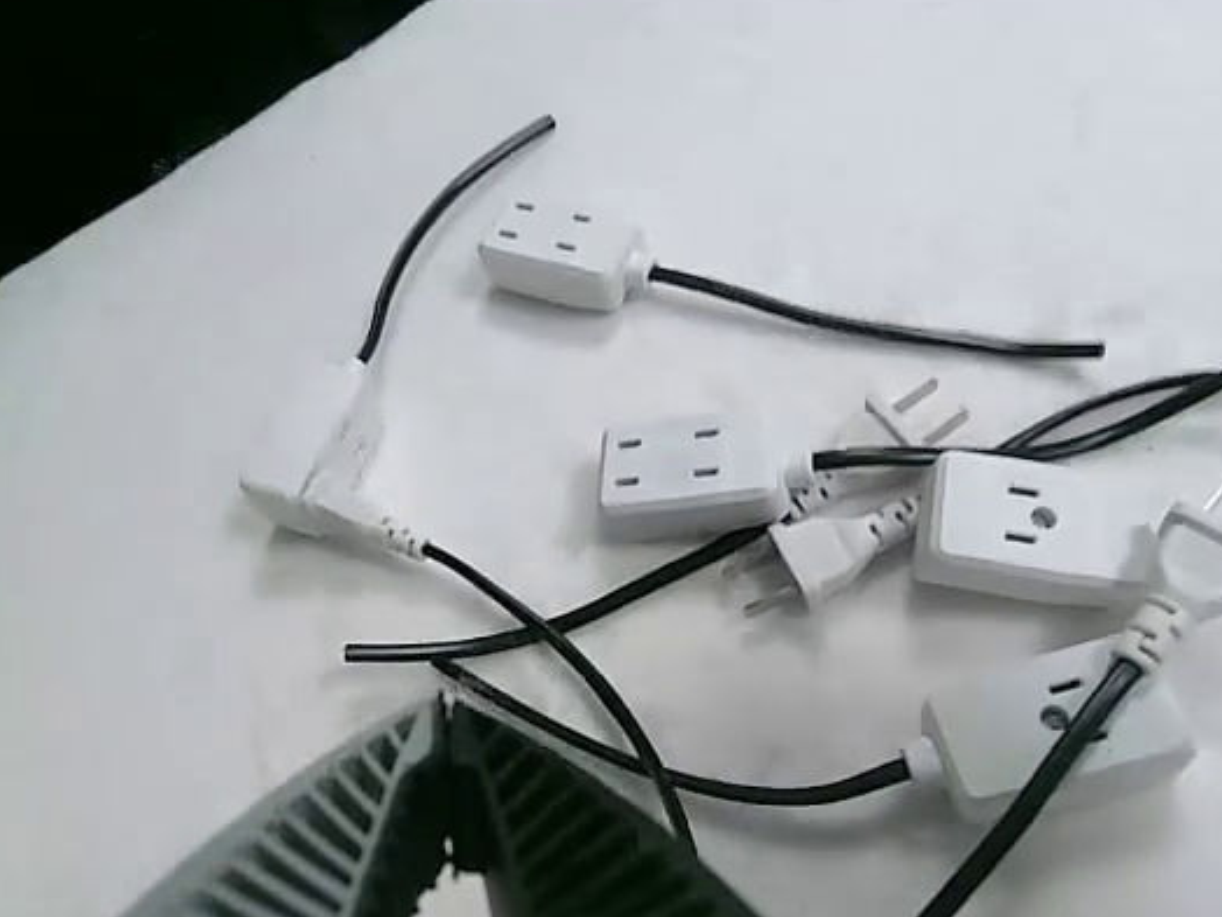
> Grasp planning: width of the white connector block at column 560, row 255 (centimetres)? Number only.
3.1
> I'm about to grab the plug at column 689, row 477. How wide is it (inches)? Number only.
1.2
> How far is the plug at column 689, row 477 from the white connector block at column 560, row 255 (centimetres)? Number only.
9.4
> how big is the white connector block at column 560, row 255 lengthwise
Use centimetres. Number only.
5.4
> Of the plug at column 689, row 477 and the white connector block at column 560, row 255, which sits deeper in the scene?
white connector block
